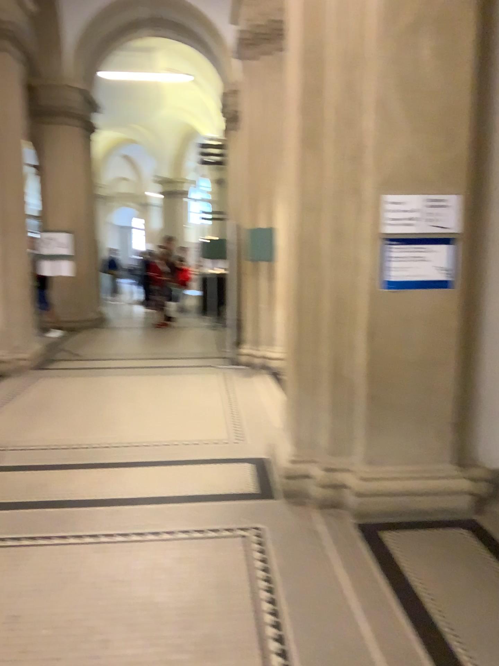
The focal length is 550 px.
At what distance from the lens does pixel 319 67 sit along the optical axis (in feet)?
10.3

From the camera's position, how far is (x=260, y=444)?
173 inches

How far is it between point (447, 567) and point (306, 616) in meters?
0.80

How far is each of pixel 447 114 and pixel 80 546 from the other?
9.80ft

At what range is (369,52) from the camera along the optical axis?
2949 mm

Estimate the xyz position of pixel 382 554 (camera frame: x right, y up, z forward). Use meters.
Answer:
(0.66, -1.12, 2.79)

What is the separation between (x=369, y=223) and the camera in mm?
3041

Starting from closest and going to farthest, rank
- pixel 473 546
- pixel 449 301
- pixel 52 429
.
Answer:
1. pixel 473 546
2. pixel 449 301
3. pixel 52 429

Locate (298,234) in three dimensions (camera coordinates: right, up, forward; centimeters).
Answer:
(29, 58, 334)

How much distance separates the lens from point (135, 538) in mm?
2943

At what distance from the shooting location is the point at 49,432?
455 cm

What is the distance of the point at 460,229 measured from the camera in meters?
3.08

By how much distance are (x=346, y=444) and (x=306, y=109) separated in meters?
1.97

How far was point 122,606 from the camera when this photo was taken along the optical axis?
7.79 ft

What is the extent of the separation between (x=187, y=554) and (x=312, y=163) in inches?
88.4

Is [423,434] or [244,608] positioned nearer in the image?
[244,608]

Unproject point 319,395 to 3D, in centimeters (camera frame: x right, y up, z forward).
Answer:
(42, -39, 336)

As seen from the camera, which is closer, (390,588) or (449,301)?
(390,588)

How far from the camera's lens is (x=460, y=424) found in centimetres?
333

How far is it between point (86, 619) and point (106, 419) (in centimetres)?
266

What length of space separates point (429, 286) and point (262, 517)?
161cm

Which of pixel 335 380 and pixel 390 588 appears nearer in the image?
pixel 390 588

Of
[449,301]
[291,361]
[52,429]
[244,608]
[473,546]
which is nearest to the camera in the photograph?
[244,608]
